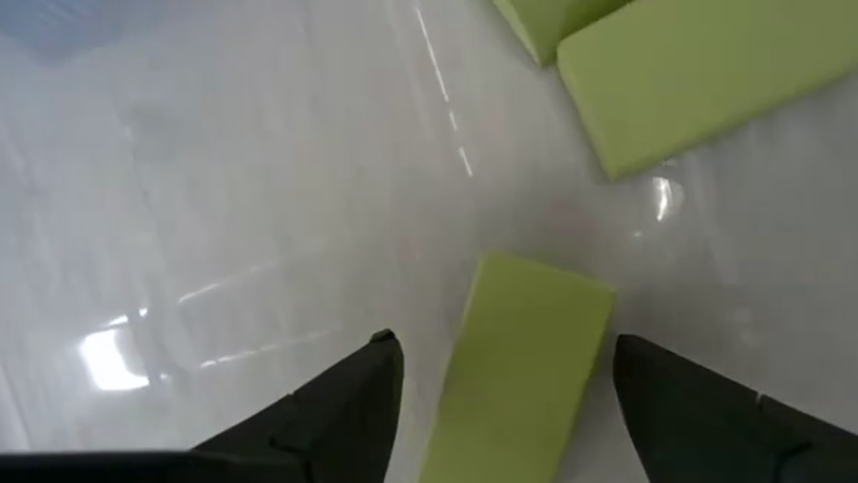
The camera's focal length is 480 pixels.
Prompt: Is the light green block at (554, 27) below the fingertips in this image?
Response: No.

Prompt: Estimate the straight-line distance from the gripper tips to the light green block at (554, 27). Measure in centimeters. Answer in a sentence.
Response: The light green block at (554, 27) lies roughly 7.0 cm from the fingertips.

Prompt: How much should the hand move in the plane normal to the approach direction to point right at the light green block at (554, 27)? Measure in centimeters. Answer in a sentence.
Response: To line the gripper up with the light green block at (554, 27) in its own frame, it should move 0.7 cm to the right and 6.9 cm up.

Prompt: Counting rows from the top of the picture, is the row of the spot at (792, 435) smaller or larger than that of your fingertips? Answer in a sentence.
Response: The row number is larger for the spot at (792, 435).

